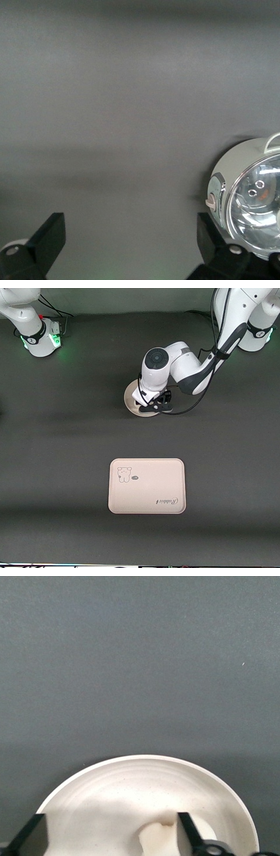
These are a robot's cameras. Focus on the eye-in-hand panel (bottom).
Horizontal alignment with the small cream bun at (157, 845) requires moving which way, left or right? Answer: Right.
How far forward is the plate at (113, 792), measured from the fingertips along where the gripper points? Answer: 53 millimeters.
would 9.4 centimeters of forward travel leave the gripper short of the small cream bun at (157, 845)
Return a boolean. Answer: False
